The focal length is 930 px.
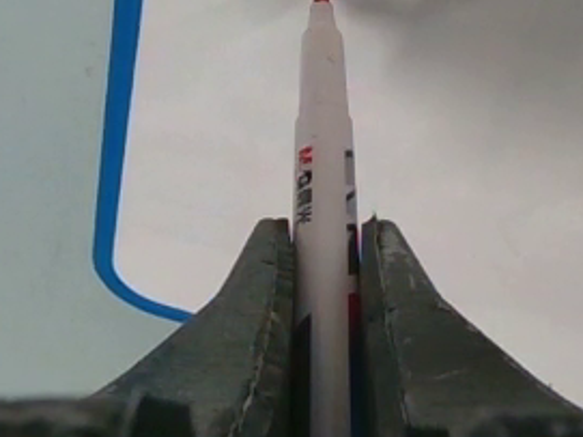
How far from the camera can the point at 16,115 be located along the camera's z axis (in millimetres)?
288

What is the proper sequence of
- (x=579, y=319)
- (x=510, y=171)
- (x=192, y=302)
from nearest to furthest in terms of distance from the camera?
1. (x=510, y=171)
2. (x=579, y=319)
3. (x=192, y=302)

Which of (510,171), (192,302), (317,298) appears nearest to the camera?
(317,298)

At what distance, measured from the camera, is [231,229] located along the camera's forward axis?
234 mm

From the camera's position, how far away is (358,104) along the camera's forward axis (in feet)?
0.639

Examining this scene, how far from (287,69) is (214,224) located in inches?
2.23

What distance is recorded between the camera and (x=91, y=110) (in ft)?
0.947

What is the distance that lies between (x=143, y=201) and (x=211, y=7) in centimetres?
6.6

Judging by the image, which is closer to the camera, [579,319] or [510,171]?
[510,171]

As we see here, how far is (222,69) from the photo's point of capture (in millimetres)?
194

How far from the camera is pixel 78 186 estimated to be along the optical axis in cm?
28.9

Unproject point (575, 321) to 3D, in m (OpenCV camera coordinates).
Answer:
(0.072, 0.026, 0.235)

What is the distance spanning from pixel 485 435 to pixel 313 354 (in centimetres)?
5.9

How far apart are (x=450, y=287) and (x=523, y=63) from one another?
0.246ft

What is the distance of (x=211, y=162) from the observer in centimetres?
21.6

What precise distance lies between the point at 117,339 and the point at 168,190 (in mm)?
81

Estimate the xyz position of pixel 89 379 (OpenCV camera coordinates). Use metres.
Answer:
(-0.061, 0.049, 0.291)

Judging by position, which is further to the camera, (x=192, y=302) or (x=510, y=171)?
(x=192, y=302)

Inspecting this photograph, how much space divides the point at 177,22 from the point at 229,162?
40 mm

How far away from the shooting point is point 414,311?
4.06 inches

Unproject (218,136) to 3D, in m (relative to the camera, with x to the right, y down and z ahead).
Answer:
(-0.016, -0.019, 0.209)

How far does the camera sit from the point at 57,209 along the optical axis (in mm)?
289
